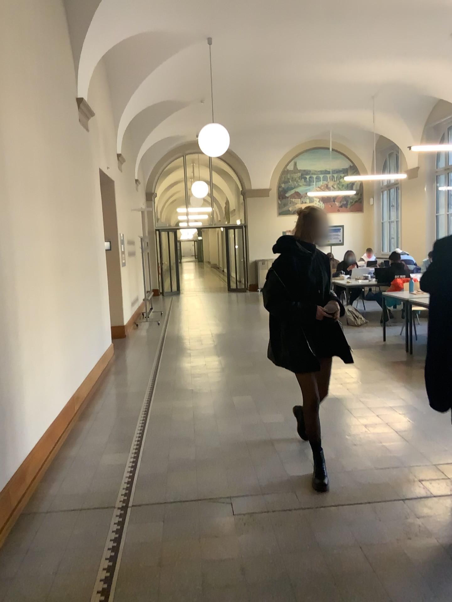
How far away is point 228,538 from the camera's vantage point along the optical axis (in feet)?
8.59

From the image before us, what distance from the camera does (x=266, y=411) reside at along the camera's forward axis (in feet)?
14.9

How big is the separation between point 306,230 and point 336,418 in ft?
5.86

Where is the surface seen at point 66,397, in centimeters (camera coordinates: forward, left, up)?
(438, 139, -90)

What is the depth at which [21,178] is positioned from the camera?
3371mm

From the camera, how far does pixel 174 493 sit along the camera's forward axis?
10.2 ft

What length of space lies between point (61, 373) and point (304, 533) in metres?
2.47

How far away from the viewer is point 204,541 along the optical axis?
2605 mm

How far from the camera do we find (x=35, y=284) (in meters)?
3.57

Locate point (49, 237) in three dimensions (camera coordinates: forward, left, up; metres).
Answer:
(4.05, 1.42, 0.46)

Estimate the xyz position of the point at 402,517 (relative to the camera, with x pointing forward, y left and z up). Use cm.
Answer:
(275, -97, -122)

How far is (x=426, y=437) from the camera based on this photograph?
380cm

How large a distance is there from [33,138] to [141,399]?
2.59 metres

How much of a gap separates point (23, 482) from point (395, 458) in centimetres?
242

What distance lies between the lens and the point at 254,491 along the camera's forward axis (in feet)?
10.1

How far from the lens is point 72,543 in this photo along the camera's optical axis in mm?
2627

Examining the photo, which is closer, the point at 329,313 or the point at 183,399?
the point at 329,313

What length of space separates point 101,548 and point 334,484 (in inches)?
56.7

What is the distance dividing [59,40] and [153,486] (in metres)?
3.97
